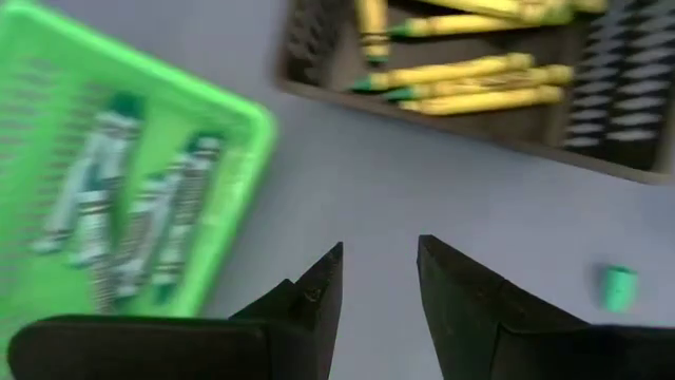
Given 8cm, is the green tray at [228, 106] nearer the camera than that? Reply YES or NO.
NO
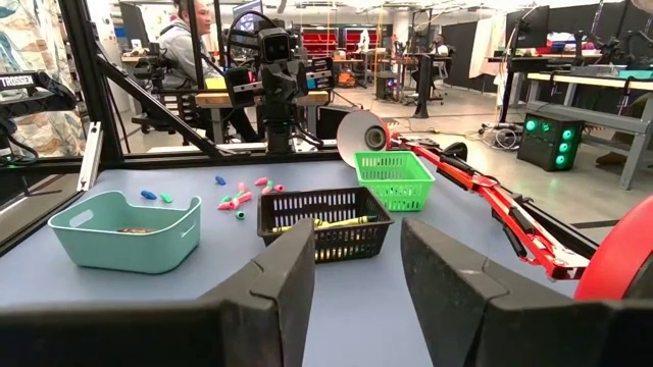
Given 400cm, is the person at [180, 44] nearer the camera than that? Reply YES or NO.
YES
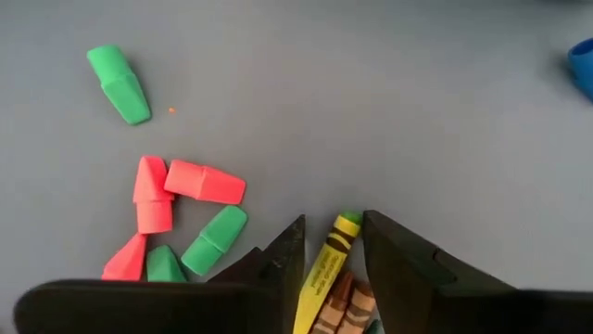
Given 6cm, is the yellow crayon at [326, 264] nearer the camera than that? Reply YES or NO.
NO
